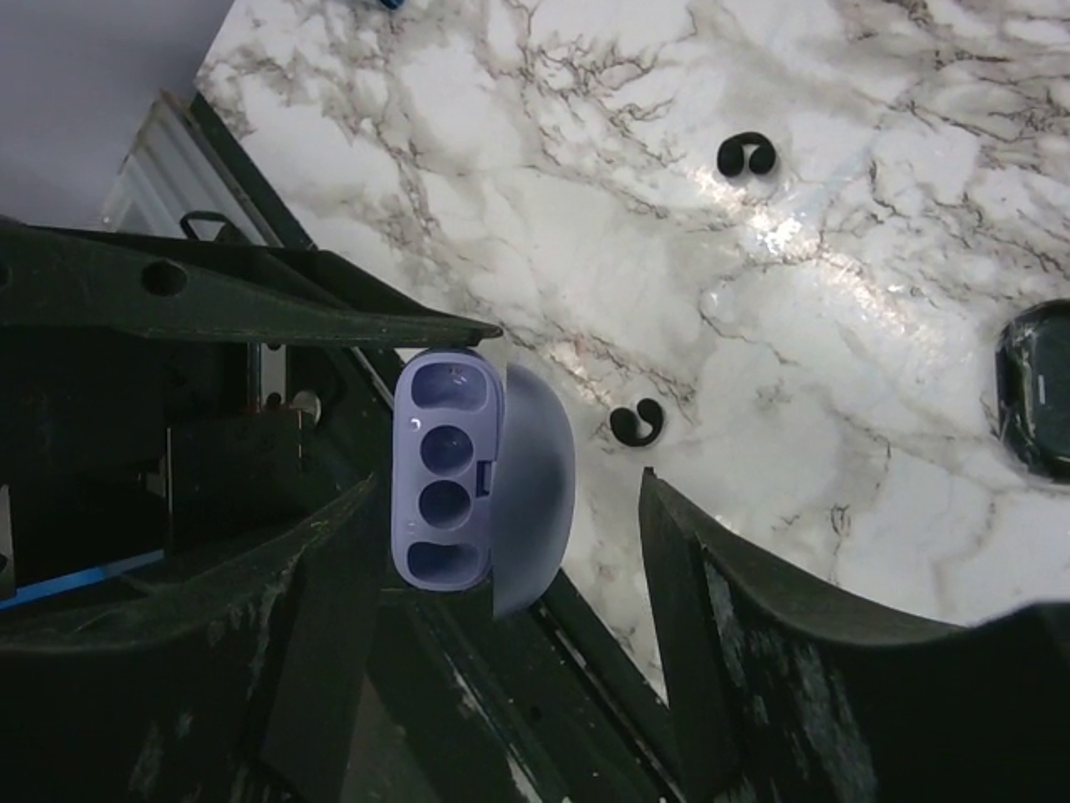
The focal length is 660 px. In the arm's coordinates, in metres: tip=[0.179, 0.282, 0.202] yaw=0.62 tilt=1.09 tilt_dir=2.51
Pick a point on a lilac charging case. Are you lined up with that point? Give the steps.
Lilac charging case: at (485, 450)
Going straight down, the gripper lands at: (529, 491)
Gap right in the picture: about -0.013 m
Gap up in the picture: about 0.011 m
Picture right, in the arm's axes = (cos(yaw), sin(yaw)) = (cos(0.62), sin(0.62)) = (0.814, 0.581)
Picture up, in the arm's axes = (-sin(yaw), cos(yaw)) = (-0.581, 0.814)
Move = gap right * picture right + gap up * picture up = -0.013 * (0.814, 0.581) + 0.011 * (-0.581, 0.814) = (-0.017, 0.001) m
Goal = tip + move = (0.179, 0.282) + (-0.017, 0.001) = (0.162, 0.283) m
Length of the move = sqrt((-0.017)^2 + 0.001^2) = 0.017 m
Lined up (within 0.02 m)? 0.017 < 0.02, so yes
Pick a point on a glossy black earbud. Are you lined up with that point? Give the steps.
Glossy black earbud: at (729, 154)
Going straight down, the gripper lands at: (529, 491)
Gap right in the picture: about 0.012 m
Gap up in the picture: about 0.158 m
Picture right, in the arm's axes = (cos(yaw), sin(yaw)) = (cos(0.62), sin(0.62)) = (0.814, 0.581)
Picture up, in the arm's axes = (-sin(yaw), cos(yaw)) = (-0.581, 0.814)
Move = gap right * picture right + gap up * picture up = 0.012 * (0.814, 0.581) + 0.158 * (-0.581, 0.814) = (-0.082, 0.136) m
Goal = tip + move = (0.179, 0.282) + (-0.082, 0.136) = (0.097, 0.418) m
Length of the move = sqrt((-0.082)^2 + 0.136^2) = 0.159 m
Lined up (within 0.02 m)? 0.159 >= 0.02, so no
